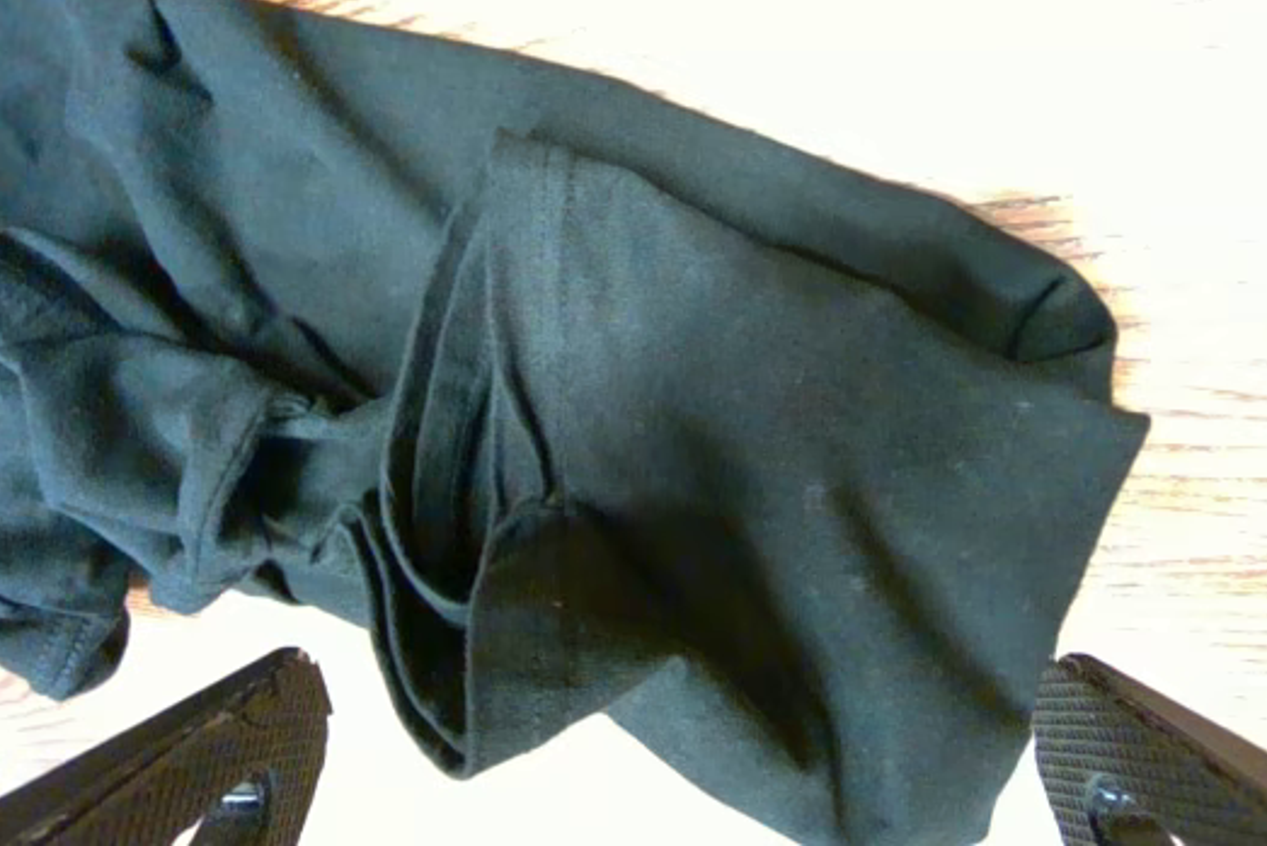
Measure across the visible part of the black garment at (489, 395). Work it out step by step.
Physical size ≈ 19.5 cm
Edge pixels: (421, 742), (554, 69)
Size in pixels = √((554 − 421)² + (742 − 69)²) = 686 px
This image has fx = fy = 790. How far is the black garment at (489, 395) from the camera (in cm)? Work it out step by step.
Distance from the camera = focal length × physical size / size in pixels = 790 × 19.5 / 686 = 22.5 cm
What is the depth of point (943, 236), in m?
0.186
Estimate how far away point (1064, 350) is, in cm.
18.5
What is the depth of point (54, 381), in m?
0.237
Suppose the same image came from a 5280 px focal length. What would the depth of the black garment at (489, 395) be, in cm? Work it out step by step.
Distance from the camera = focal length × physical size / size in pixels = 5280 × 19.5 / 686 = 150.1 cm
